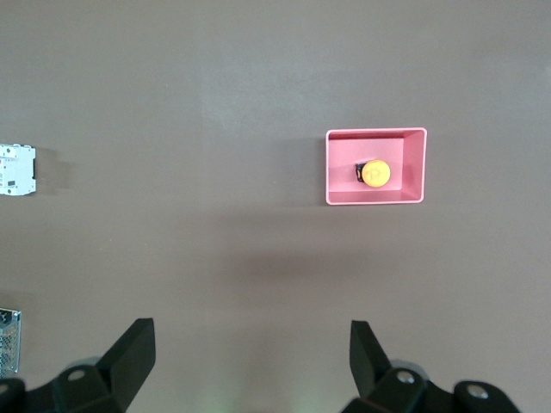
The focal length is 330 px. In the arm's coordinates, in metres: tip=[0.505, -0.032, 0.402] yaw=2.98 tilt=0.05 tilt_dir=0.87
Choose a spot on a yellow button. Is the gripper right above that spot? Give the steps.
Yellow button: pixel (375, 171)
Spot straight below the gripper: (275, 205)
Gap right in the image ≈ 0.144 m
Gap up in the image ≈ 0.059 m
Image right, in the arm's axes = (cos(yaw), sin(yaw)) = (cos(2.98), sin(2.98)) = (-0.987, 0.161)
Image up, in the arm's axes = (-sin(yaw), cos(yaw)) = (-0.161, -0.987)
Move = gap right * image right + gap up * image up = 0.144 * (-0.987, 0.161) + 0.059 * (-0.161, -0.987) = (-0.152, -0.035) m
Target = tip + move = (0.505, -0.032) + (-0.152, -0.035) = (0.353, -0.067) m
Length of the move = sqrt((-0.152)^2 + (-0.035)^2) = 0.156 m
Lined up (within 0.02 m)? 0.156 >= 0.02, so no
